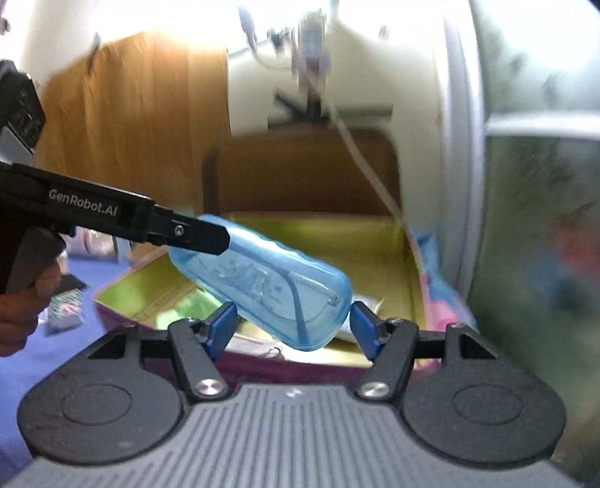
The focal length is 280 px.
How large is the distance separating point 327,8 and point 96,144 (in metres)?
0.623

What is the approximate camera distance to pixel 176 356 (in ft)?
0.224

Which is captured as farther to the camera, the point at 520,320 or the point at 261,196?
the point at 261,196

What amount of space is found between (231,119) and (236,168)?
0.102 m

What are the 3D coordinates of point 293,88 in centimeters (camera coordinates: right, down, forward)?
(0.1, -28.4, 47.1)

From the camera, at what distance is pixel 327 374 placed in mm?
150

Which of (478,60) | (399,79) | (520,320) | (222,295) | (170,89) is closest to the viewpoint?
(222,295)

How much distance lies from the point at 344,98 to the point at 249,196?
25.7cm

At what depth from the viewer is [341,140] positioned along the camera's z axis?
464 millimetres

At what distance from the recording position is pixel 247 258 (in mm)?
147

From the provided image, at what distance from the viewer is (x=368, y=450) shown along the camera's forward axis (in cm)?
3.8

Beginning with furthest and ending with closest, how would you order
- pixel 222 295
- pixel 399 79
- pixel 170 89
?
pixel 170 89
pixel 399 79
pixel 222 295

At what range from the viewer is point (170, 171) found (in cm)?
55.7

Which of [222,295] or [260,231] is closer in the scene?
[222,295]

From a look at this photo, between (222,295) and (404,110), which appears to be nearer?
(222,295)

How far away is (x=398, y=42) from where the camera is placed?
16.20 inches

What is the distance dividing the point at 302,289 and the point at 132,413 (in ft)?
0.325

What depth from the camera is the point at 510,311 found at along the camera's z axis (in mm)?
325

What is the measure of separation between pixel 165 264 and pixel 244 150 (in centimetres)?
26.8

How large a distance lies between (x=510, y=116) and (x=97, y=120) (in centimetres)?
86.3

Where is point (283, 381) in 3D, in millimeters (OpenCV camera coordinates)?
(-6, 90, 162)

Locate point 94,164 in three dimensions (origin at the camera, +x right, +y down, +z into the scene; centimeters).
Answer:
(-51.4, -19.4, 57.5)

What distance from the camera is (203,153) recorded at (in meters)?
0.535
